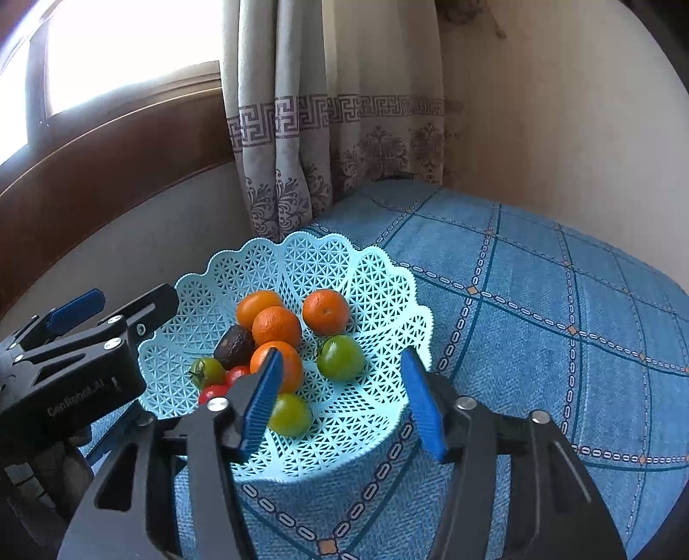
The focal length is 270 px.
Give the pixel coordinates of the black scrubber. no black scrubber in this image
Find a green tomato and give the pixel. 289,414
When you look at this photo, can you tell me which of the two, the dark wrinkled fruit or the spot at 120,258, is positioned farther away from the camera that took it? the spot at 120,258
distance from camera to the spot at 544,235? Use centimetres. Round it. roughly 33 centimeters
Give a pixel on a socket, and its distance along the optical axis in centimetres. no socket in this image
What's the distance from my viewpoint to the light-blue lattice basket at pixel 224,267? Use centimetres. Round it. roughly 24 centimeters
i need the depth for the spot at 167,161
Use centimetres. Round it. roughly 25 centimeters
